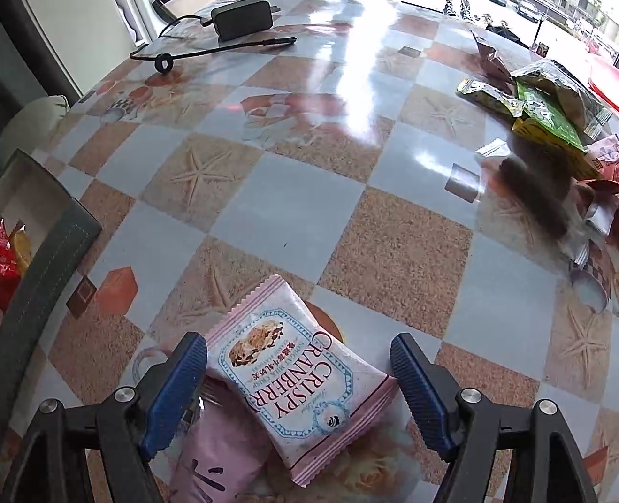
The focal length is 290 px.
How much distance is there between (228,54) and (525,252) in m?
0.313

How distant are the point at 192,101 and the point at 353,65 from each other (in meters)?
0.142

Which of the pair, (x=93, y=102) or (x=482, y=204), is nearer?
(x=482, y=204)

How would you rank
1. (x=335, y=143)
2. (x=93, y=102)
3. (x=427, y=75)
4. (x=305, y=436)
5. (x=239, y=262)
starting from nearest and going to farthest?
(x=305, y=436), (x=239, y=262), (x=335, y=143), (x=427, y=75), (x=93, y=102)

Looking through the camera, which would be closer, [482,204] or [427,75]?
[482,204]

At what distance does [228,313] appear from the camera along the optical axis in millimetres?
127

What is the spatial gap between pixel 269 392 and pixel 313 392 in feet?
0.052

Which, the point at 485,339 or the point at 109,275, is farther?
the point at 109,275

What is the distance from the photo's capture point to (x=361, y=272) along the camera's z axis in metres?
0.136

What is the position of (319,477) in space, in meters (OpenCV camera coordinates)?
(0.005, 0.096, 0.096)

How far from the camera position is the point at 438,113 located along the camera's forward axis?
0.600 feet

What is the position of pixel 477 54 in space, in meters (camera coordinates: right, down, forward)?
(0.195, -0.226, 0.233)

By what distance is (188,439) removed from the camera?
102mm

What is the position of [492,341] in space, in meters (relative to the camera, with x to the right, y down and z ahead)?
(0.089, 0.043, 0.116)

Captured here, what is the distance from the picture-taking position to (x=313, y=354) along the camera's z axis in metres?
0.104

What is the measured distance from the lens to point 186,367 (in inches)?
3.44

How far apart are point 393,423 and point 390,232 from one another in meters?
0.092

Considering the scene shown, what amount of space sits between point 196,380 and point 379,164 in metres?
0.147

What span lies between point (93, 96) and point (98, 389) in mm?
346

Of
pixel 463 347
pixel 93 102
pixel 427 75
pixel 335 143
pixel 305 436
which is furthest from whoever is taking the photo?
pixel 93 102

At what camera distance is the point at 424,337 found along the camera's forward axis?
120 millimetres

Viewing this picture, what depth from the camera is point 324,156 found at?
0.552 ft

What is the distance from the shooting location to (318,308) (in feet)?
0.426
